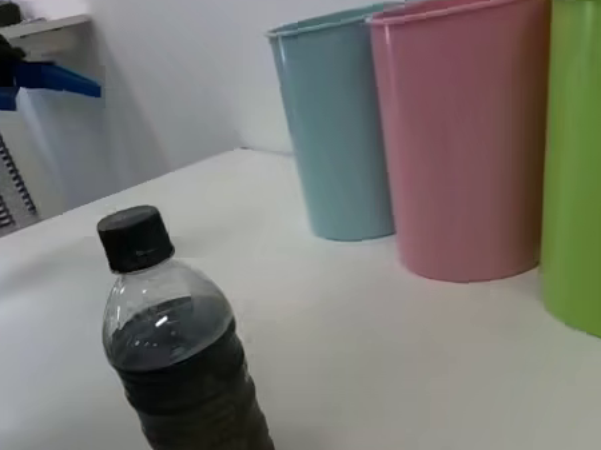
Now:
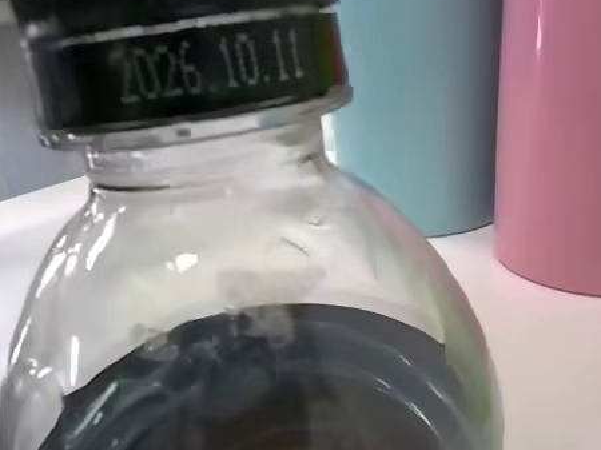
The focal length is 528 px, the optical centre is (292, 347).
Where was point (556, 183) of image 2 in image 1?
[413, 210]
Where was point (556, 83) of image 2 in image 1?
[403, 151]
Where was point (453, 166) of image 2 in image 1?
[372, 191]
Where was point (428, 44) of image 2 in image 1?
[344, 115]
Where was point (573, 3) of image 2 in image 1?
[402, 109]
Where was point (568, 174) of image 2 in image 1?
[418, 204]
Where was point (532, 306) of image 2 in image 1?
[405, 287]
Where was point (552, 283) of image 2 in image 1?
[422, 272]
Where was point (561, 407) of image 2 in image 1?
[390, 346]
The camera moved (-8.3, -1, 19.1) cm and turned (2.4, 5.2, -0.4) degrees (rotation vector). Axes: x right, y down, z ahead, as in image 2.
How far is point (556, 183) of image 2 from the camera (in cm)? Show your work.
Match in image 1: (413, 210)
Lens distortion: small
Without the rotation = (413, 210) rotated by (-2.4, -5.2, 0.4) degrees = (363, 236)
Disparity in x = 363 − 556 = -193 px
Pixels from centre = 363 − 292 = 71 px
Depth = (focal length × move right − pixels from centre × move ahead) ÷ disparity = (528 × (-8.3) − 71 × 19.1) ÷ (-193) = (-4382.4 − 1356.1) ÷ (-193) = -5738.5 ÷ (-193) = 29.7 cm
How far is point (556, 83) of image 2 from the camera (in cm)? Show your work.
Match in image 1: (403, 151)
Lens distortion: small
Without the rotation = (403, 151) rotated by (-2.4, -5.2, 0.4) degrees = (354, 179)
Disparity in x = 354 − 556 = -202 px
Pixels from centre = 354 − 292 = 62 px
Depth = (focal length × move right − pixels from centre × move ahead) ÷ disparity = (528 × (-8.3) − 62 × 19.1) ÷ (-202) = (-4382.4 − 1184.2) ÷ (-202) = -5566.6 ÷ (-202) = 27.6 cm
